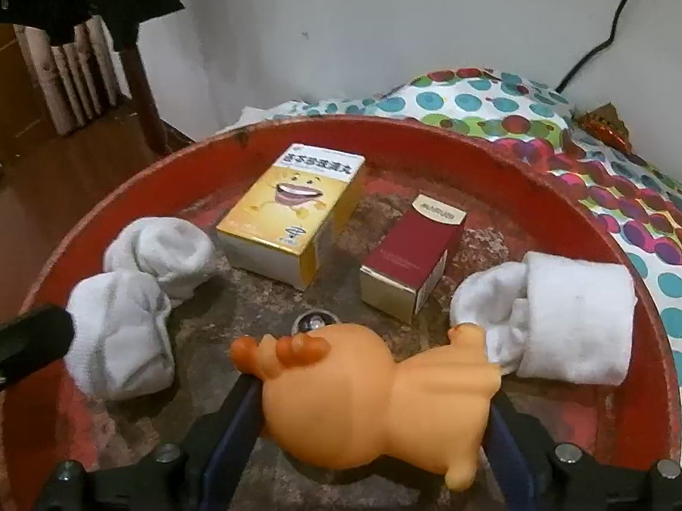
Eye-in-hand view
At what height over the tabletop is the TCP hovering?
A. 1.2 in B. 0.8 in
A
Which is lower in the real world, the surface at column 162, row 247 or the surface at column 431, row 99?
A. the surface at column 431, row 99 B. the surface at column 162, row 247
A
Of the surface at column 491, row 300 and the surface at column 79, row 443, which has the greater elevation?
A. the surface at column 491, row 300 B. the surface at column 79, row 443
A
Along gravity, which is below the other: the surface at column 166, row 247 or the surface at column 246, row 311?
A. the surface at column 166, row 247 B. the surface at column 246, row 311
B
